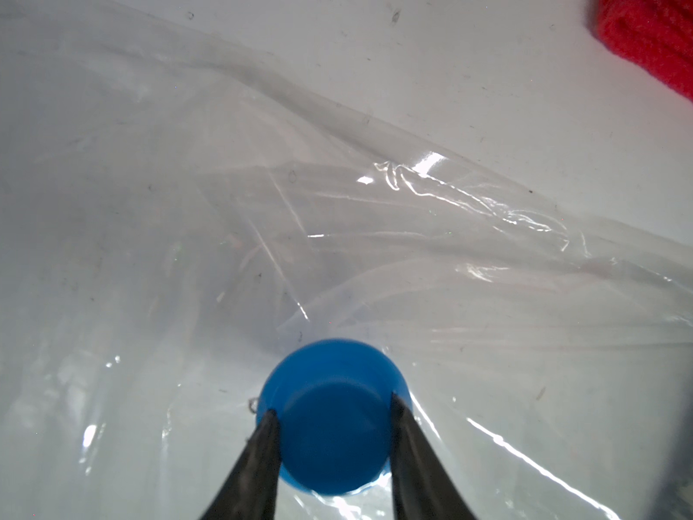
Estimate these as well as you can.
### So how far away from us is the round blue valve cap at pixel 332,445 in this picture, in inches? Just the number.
3

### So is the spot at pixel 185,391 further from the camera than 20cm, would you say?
Nope

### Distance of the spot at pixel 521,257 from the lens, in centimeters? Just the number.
16

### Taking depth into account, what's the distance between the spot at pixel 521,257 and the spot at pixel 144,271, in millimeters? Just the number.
186

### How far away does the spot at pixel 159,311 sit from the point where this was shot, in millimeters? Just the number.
130

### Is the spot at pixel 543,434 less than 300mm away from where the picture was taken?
Yep

